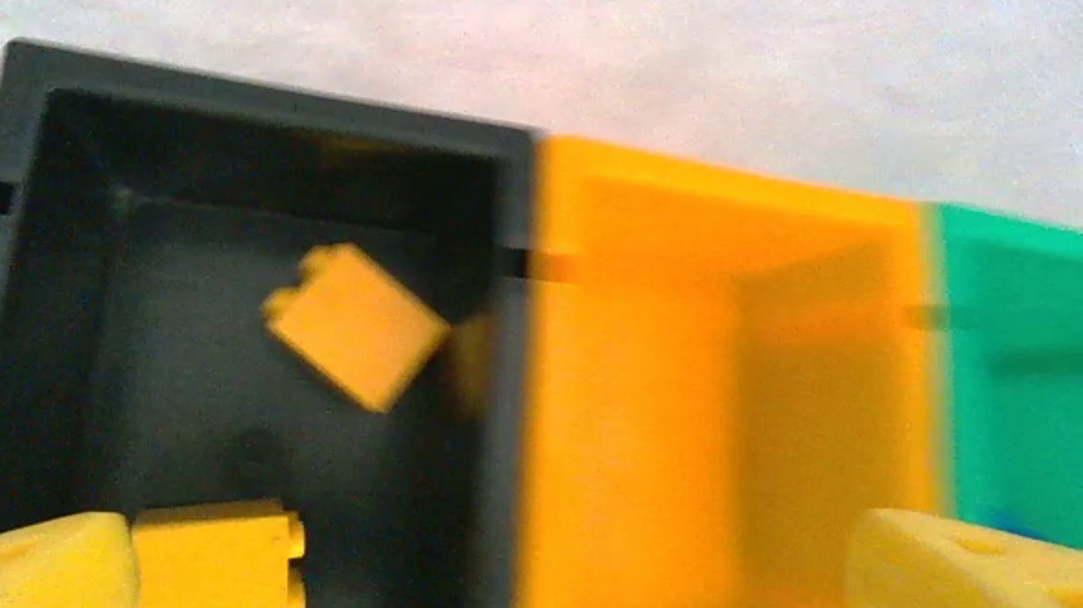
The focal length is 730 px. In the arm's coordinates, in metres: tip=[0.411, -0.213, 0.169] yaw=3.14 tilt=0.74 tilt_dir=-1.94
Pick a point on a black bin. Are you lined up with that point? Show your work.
Black bin: at (128, 295)
Where the gripper would land, going straight down: (344, 489)
Error right in the picture ≈ -0.067 m
Error up in the picture ≈ 0.058 m
Picture right, in the arm's axes = (cos(yaw), sin(yaw)) = (cos(3.14), sin(3.14)) = (-1.000, 0.002)
Picture up, in the arm's axes = (-sin(yaw), cos(yaw)) = (-0.002, -1.000)
Move = error right × picture right + error up × picture up = -0.067 × (-1.000, 0.002) + 0.058 × (-0.002, -1.000) = (0.067, -0.058) m
Goal = tip + move = (0.411, -0.213) + (0.067, -0.058) = (0.478, -0.271) m
Length of the move = √(0.067² + (-0.058)²) = 0.089 m
Lined up (within 0.02 m)? 0.089 ≥ 0.02, so no
